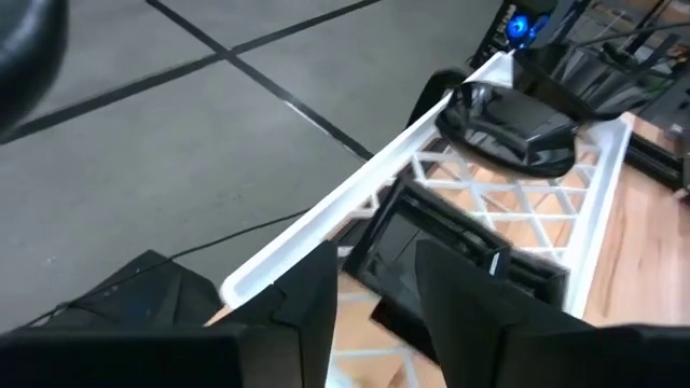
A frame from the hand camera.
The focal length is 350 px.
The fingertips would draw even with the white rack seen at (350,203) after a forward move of 8 centimetres.
